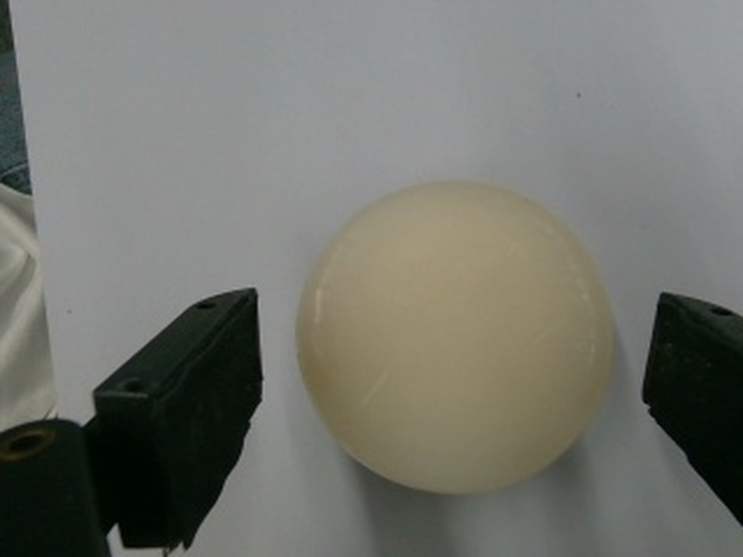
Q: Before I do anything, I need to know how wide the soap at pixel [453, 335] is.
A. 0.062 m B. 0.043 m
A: A
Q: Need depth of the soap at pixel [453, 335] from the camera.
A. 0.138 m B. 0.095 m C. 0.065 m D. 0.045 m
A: B
